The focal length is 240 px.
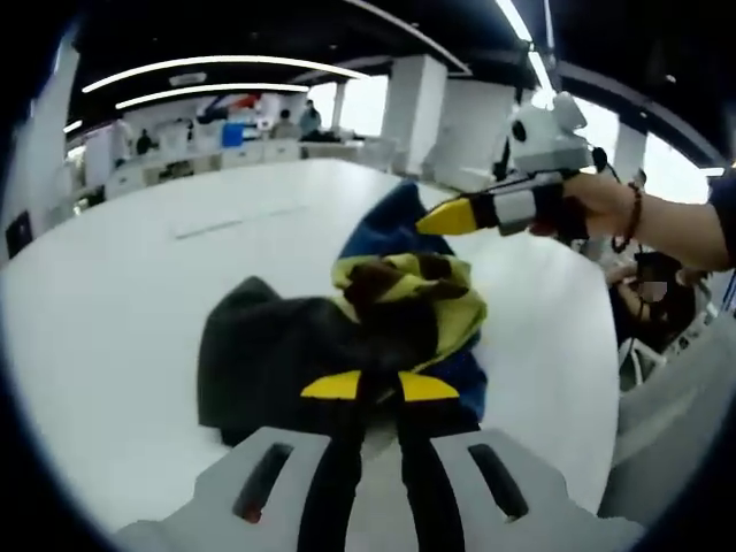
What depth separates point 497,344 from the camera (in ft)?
0.658

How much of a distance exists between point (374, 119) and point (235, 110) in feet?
10.761

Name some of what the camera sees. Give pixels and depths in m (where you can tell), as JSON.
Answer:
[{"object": "garment", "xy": [346, 332], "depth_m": 0.137}, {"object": "white table", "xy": [104, 288]}]

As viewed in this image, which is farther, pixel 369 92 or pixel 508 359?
pixel 369 92

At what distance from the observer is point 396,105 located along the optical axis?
3784mm

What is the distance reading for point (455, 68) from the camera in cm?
334.5

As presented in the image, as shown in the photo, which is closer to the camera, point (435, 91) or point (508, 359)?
point (508, 359)

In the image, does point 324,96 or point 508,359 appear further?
point 324,96

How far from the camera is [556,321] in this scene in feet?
0.778

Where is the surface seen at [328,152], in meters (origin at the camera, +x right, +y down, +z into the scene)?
(-0.565, -1.348, 2.553)

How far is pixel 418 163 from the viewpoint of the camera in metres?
3.871

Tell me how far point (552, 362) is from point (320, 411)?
222mm

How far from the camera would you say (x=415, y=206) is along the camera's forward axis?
195 mm

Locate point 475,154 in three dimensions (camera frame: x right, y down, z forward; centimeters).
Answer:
(188.0, -220.1, 405.8)

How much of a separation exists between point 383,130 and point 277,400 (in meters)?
4.936

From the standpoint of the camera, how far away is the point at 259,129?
4.107 meters

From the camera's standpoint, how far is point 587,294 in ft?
1.005

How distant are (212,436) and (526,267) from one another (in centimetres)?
44.7
